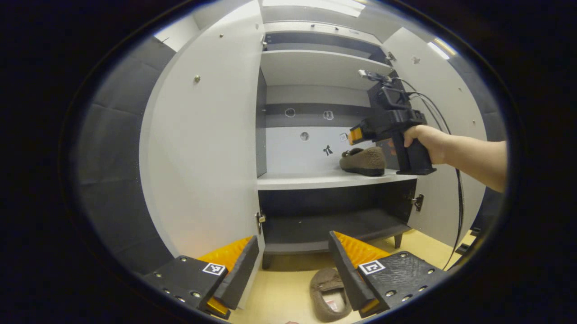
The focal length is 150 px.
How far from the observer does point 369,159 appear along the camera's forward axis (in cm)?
30.1

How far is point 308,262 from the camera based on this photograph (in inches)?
13.15

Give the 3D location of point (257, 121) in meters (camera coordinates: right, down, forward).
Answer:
(-0.099, -0.152, 0.432)

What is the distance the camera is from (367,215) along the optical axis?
429 mm

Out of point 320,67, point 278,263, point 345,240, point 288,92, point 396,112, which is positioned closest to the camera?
point 345,240

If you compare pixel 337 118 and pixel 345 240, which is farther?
pixel 337 118

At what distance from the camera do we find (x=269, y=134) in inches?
22.44

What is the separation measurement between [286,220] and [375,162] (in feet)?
1.100

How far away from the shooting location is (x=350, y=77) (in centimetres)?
46.7

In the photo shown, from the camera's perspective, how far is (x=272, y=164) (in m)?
0.574

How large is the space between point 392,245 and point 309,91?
2.609 ft

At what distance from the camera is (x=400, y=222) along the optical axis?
32.1 centimetres

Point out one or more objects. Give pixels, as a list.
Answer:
- tan floor [279, 292]
- cabinet [203, 148]

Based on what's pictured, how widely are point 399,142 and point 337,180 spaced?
0.158m

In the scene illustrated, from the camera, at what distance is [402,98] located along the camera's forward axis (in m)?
0.177

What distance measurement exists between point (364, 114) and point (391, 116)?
487 millimetres

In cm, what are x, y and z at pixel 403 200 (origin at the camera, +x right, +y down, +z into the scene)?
(38.2, 13.7, 35.4)

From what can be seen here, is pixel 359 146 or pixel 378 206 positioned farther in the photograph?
pixel 359 146
